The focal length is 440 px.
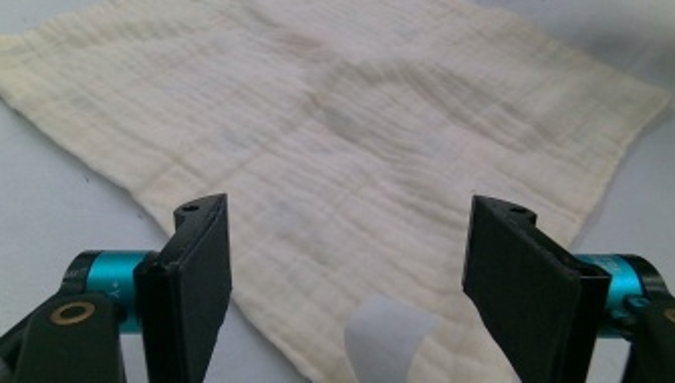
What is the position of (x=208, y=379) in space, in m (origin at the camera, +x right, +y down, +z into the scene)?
(-0.043, 0.063, 0.141)

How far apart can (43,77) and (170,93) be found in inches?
2.59

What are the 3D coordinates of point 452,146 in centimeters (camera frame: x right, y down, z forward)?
(6.0, -2.4, 23.5)

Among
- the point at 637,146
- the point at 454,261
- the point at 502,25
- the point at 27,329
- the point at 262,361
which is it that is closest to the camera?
the point at 27,329

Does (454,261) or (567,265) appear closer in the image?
(567,265)

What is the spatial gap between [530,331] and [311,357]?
0.089 meters

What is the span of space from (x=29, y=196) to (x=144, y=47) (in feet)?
0.374

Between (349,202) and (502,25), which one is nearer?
(349,202)

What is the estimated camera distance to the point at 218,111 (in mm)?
223

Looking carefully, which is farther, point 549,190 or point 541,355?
point 549,190

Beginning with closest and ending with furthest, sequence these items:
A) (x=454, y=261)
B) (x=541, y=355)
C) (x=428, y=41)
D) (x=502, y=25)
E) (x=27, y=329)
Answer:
1. (x=27, y=329)
2. (x=541, y=355)
3. (x=454, y=261)
4. (x=428, y=41)
5. (x=502, y=25)

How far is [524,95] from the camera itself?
277 millimetres

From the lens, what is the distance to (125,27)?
256 millimetres

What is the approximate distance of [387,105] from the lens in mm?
248

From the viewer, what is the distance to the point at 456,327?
0.169 m

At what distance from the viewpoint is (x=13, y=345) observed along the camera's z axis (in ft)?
0.198

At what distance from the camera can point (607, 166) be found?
247mm

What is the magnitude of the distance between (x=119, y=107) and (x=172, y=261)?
0.566ft

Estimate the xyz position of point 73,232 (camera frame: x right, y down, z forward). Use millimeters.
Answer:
(-105, 16, 165)

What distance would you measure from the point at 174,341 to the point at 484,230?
68 mm

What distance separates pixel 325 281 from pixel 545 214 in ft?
0.379

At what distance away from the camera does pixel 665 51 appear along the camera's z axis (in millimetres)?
344

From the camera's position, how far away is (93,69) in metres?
0.228
